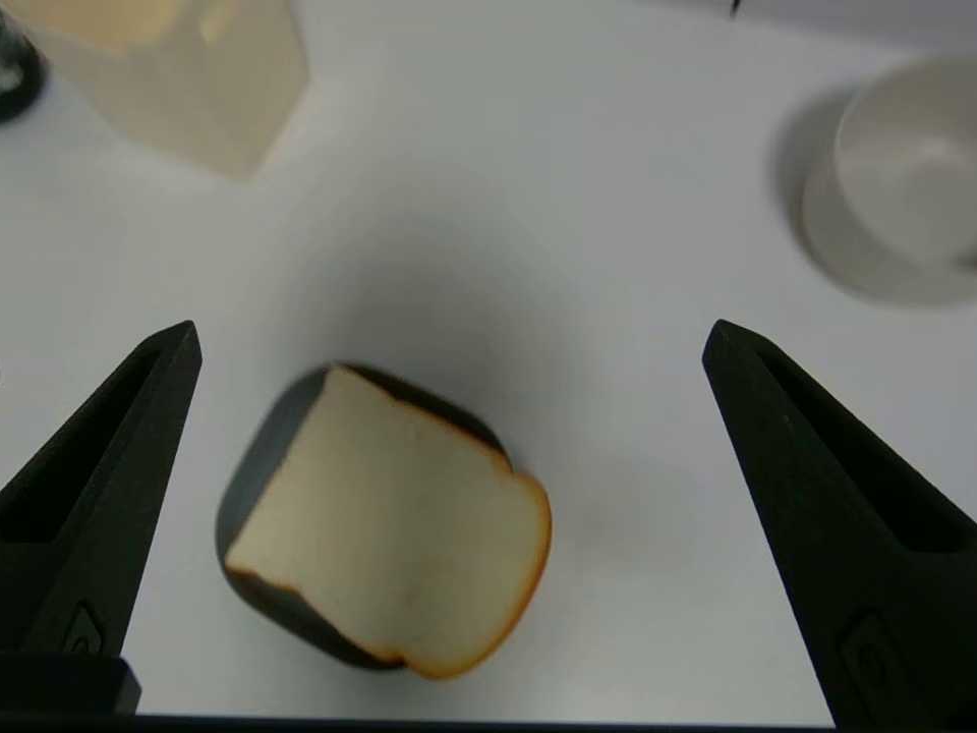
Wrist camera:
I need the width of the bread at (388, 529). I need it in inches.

approximately 5.0 in

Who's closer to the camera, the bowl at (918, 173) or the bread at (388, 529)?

the bread

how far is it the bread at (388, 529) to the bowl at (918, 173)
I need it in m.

approximately 0.329 m

